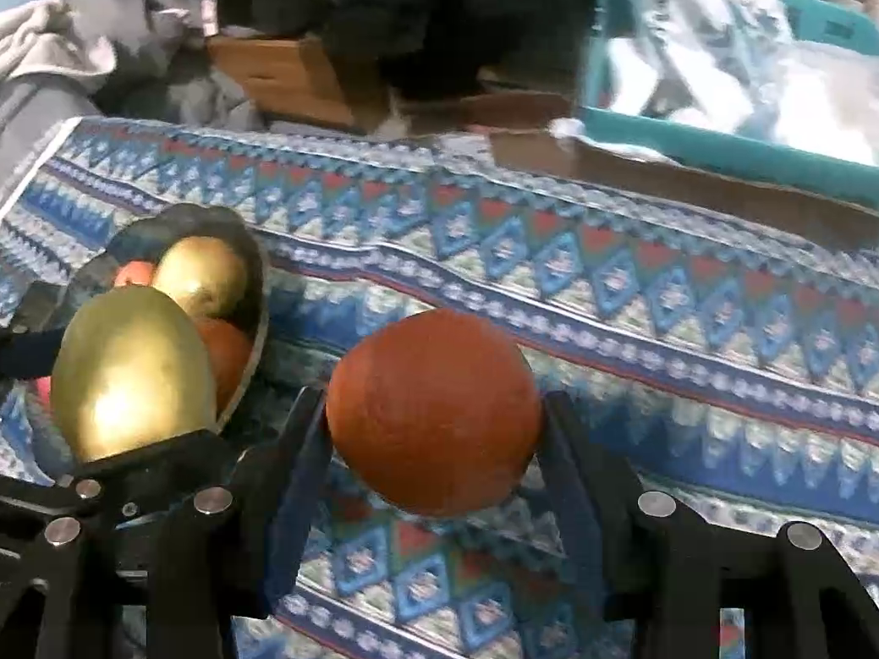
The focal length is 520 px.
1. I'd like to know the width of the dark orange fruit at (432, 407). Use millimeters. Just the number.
43
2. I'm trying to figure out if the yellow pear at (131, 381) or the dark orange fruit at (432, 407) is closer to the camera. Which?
dark orange fruit
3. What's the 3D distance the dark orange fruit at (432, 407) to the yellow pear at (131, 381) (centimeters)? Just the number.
9.9
